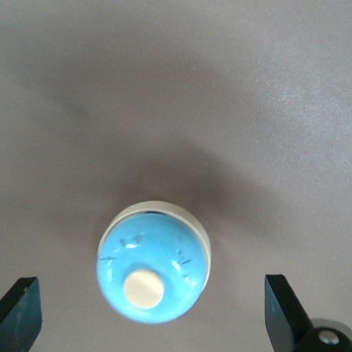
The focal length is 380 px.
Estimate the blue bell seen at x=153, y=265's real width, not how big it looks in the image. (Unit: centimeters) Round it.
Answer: 6 cm
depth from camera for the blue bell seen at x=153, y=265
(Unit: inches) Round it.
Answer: 7 in
